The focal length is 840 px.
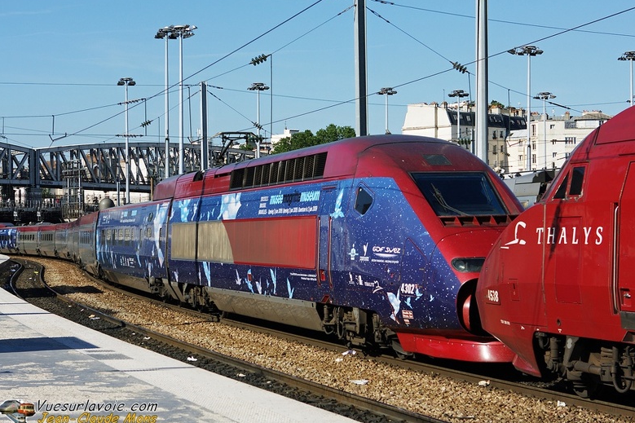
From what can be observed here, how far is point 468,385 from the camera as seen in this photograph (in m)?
12.0

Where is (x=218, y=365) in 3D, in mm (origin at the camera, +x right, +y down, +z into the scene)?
(-1751, 2713, 14795)

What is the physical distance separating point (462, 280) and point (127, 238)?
66.5 feet

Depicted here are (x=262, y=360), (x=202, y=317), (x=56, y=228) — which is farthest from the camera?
(x=56, y=228)

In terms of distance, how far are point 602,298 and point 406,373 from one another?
4892mm

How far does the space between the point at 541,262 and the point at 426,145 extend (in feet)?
17.2

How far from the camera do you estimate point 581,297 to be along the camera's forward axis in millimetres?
9173

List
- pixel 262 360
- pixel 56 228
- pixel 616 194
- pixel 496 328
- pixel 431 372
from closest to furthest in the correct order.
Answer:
pixel 616 194, pixel 496 328, pixel 431 372, pixel 262 360, pixel 56 228

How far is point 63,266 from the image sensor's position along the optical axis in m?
51.8

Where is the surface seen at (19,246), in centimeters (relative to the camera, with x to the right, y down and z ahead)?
(-2633, 310, 7438)

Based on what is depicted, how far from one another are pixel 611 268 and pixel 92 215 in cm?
3404

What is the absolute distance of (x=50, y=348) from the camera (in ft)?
52.2

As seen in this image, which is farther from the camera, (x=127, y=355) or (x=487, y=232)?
(x=127, y=355)

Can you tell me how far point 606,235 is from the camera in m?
8.95

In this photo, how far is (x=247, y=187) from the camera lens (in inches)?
759

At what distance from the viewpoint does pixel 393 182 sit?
13.7 metres

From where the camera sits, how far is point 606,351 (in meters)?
9.35

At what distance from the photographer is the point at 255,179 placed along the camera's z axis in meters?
18.8

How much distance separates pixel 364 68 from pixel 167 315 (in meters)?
8.91

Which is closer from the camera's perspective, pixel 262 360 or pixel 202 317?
pixel 262 360

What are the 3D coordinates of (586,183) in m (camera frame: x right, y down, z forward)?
(3.04, -0.31, 9.47)

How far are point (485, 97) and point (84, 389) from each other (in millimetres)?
12756

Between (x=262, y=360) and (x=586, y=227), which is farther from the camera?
(x=262, y=360)
